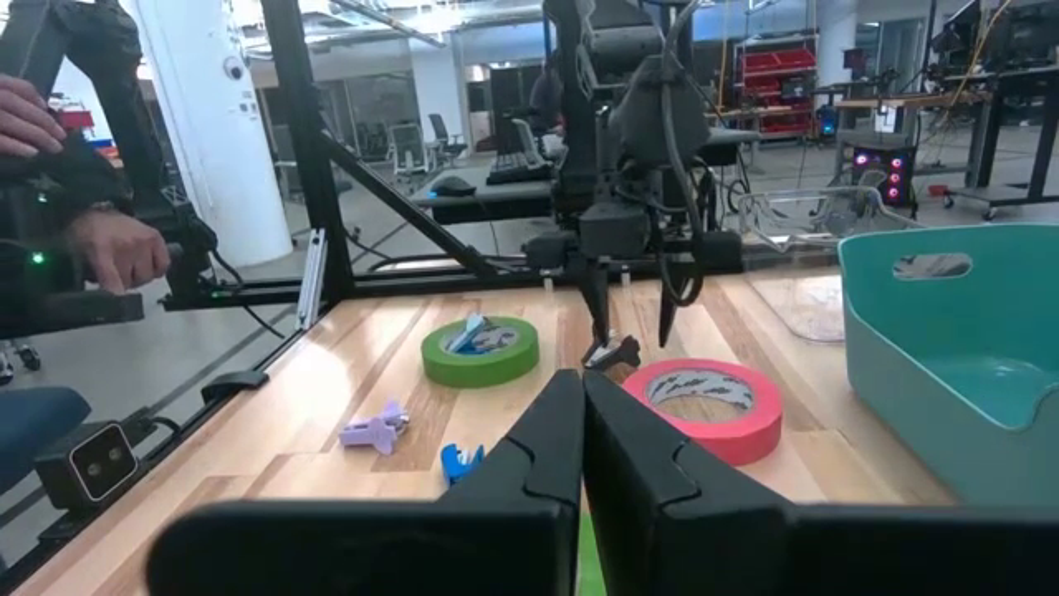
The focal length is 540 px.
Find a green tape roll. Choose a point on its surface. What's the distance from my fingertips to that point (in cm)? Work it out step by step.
Where the fingertips would meet: pixel (583, 391), depth ≈ 10.9 cm
Green tape roll: pixel (465, 371), depth ≈ 50.5 cm
Forward = object depth − fingertip depth = 50.5 − 10.9 = 39.6 cm
Right of the fingertips ≈ -7.2 cm
Down from the fingertips ≈ 4.9 cm
Straight-line distance = √(forward² + right² + down²) = √(39.6² + (-7.2)² + 4.9²) = 40.5 cm
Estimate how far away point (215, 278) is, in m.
0.845
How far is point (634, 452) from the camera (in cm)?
7.0
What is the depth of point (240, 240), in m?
3.776
